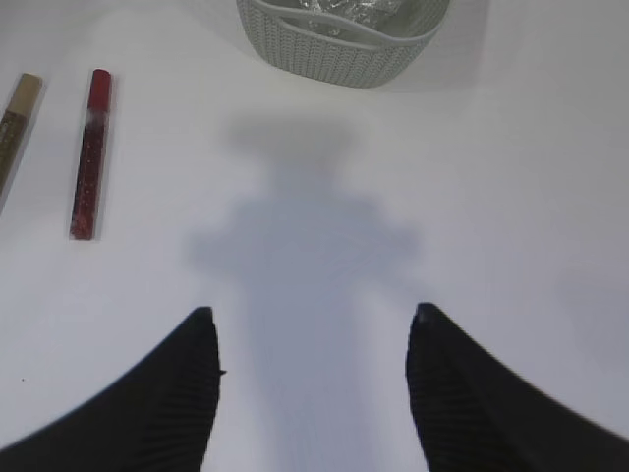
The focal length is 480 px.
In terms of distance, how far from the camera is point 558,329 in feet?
1.23

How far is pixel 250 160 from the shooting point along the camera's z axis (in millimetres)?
377

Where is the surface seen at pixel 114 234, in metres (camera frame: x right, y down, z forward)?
(-0.146, 0.012, 0.351)

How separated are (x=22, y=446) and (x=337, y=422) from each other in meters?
0.30

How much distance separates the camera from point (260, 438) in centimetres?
33.1

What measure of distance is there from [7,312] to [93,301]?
0.06 m

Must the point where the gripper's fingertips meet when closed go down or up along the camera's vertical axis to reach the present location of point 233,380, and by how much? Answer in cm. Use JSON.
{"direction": "down", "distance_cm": 8.8}

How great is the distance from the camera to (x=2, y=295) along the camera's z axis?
1.091 ft

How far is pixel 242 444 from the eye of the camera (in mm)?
329

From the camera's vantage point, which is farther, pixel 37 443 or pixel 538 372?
pixel 538 372

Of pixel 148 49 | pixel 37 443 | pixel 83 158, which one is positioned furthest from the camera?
pixel 148 49

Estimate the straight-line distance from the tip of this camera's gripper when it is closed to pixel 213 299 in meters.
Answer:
0.24

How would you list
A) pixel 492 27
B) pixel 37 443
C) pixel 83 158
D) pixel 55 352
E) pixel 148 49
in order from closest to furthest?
pixel 37 443, pixel 55 352, pixel 83 158, pixel 148 49, pixel 492 27

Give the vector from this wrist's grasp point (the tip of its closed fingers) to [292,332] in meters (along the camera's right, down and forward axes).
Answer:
(-0.016, 0.058, 0.229)

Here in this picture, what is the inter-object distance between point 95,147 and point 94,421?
1.061 ft

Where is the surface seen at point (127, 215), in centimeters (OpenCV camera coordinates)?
(-13.9, -0.1, 35.5)

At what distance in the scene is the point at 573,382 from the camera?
0.37m

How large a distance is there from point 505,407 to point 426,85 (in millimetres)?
372

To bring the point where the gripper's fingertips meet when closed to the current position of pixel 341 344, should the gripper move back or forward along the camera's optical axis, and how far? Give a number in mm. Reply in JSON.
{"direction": "forward", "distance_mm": 231}

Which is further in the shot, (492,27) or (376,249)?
(492,27)

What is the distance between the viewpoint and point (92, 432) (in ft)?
0.23

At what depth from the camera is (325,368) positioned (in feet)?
1.14

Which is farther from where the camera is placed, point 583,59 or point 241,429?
point 583,59

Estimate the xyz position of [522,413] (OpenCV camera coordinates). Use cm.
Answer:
(3.1, 2.9, 7.2)

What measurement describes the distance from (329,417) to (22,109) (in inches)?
12.32

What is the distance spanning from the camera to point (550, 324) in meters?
0.38

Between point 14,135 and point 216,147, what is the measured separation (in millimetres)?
142
